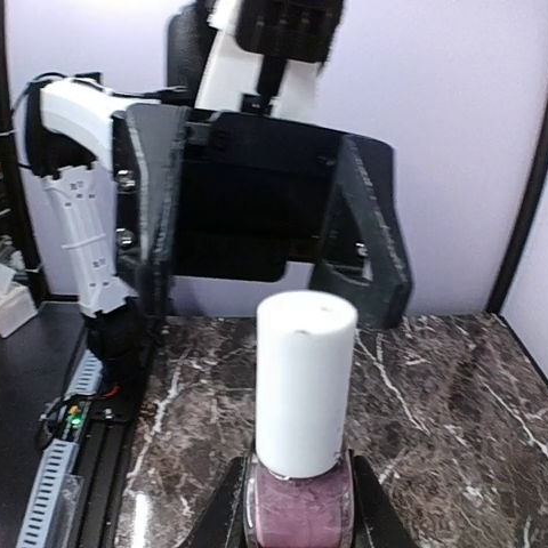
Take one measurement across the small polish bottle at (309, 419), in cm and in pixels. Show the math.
Real span ≈ 1.6 cm
Edge pixels: (256, 419), (344, 420)
Span in the image = √((344 − 256)² + (420 − 419)²) = 88 px
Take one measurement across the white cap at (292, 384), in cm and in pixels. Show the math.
Real span ≈ 1.5 cm
Edge pixels: (257, 384), (348, 385)
Span in the image = √((348 − 257)² + (385 − 384)²) = 91 px
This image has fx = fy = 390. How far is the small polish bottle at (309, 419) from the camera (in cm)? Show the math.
Distance from the camera = focal length × real span ÷ span in the image = 390 × 1.6 ÷ 88 = 7.1 cm
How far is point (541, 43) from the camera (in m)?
0.56
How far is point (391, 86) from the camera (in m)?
0.59
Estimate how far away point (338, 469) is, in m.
0.07
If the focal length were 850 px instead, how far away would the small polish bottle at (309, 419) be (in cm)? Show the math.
Distance from the camera = focal length × real span ÷ span in the image = 850 × 1.6 ÷ 88 = 15.5 cm
